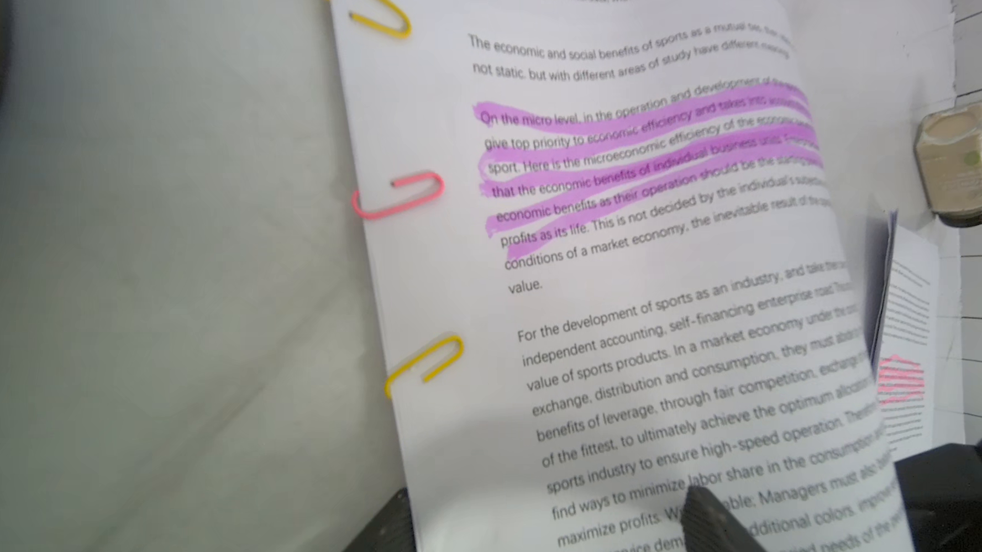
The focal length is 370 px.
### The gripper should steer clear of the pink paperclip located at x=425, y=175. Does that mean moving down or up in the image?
down

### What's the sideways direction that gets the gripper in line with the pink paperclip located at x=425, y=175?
left

